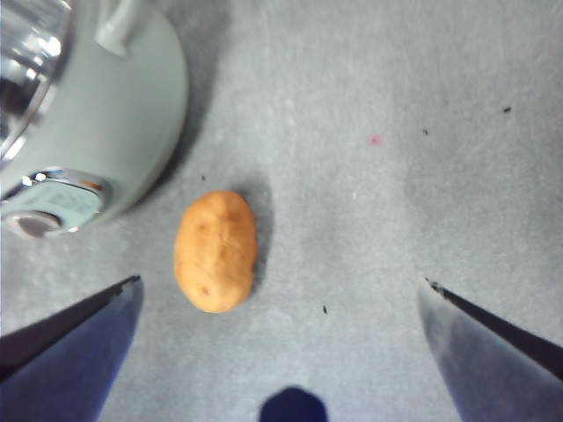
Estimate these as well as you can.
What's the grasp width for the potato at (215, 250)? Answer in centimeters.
About 6.2cm.

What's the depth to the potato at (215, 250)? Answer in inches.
About 11.4in.

